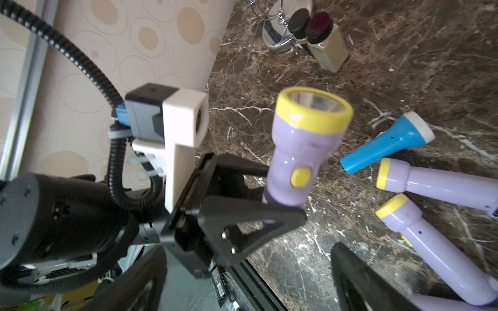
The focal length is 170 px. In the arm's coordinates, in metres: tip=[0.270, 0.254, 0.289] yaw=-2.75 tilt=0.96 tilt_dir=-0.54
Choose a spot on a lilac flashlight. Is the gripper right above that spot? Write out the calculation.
Lilac flashlight: at (440, 254)
Spot straight below the gripper: (353, 219)
Gap right in the image ≈ 0.095 m
Gap up in the image ≈ -0.029 m
Image right, in the arm's axes = (cos(yaw), sin(yaw)) = (cos(-2.75), sin(-2.75)) = (-0.924, -0.382)
Image up, in the arm's axes = (-sin(yaw), cos(yaw)) = (0.382, -0.924)
Move = gap right × image right + gap up × image up = 0.095 × (-0.924, -0.382) + (-0.029) × (0.382, -0.924) = (-0.099, -0.009) m
New position = tip + move = (0.270, 0.254) + (-0.099, -0.009) = (0.171, 0.245) m
Distance to move = √((-0.099)² + (-0.009)²) = 0.099 m
Lined up (within 0.02 m)? 0.099 ≥ 0.02, so no
